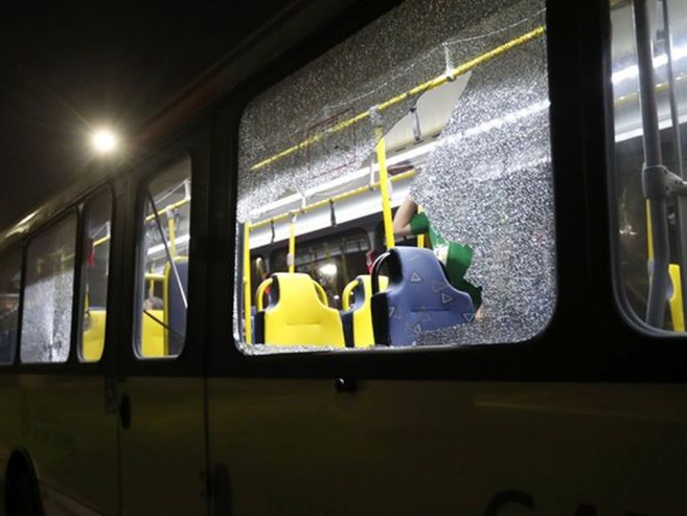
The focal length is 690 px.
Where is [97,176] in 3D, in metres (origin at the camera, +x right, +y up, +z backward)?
(-1.34, 0.44, -3.77)

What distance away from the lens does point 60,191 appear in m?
4.40

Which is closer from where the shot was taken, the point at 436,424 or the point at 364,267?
the point at 436,424

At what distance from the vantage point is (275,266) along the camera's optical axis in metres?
5.28

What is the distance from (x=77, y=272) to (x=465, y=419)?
2996 mm

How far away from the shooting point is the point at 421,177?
2.04 m

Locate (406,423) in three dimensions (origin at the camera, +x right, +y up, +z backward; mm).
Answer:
(156, -411, -1713)

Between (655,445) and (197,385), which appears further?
(197,385)

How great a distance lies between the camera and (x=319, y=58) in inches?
85.4

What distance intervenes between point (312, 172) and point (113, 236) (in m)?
1.47

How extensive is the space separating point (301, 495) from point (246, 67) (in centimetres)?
146

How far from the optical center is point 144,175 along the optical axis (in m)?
3.22

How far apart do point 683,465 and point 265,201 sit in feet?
6.06

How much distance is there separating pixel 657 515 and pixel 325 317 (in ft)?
8.63

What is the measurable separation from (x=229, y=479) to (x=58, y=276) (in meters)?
2.57

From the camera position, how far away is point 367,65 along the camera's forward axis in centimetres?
210

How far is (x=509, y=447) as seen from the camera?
1442 mm

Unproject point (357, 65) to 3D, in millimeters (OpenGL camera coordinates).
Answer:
(42, 593, -2125)

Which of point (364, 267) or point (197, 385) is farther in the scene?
point (364, 267)

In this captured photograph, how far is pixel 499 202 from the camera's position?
1.67 m

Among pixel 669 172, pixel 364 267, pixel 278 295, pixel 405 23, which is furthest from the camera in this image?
pixel 364 267

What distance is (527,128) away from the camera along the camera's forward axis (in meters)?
1.62

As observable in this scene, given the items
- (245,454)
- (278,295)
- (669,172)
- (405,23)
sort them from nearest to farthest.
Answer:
1. (669,172)
2. (405,23)
3. (245,454)
4. (278,295)
